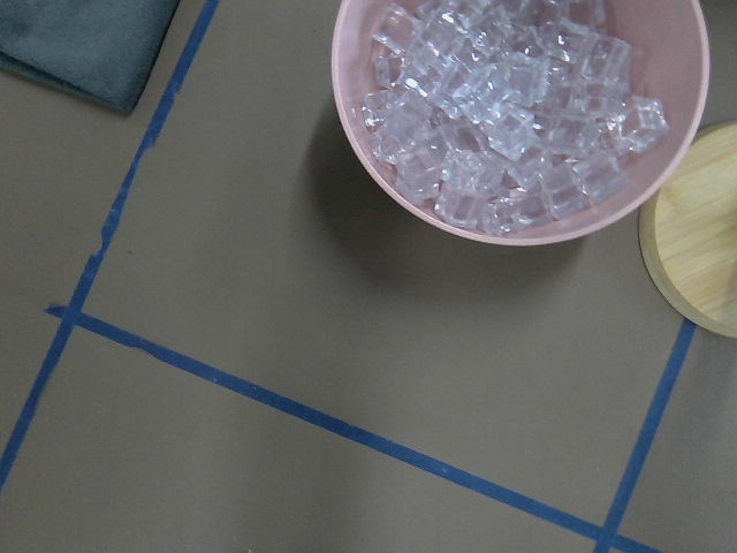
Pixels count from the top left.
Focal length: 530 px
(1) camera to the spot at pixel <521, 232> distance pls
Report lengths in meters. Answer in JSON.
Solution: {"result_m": 0.313}
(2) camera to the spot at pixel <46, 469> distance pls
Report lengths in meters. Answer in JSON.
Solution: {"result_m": 0.370}
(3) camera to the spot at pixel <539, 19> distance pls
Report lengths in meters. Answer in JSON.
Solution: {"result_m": 0.332}
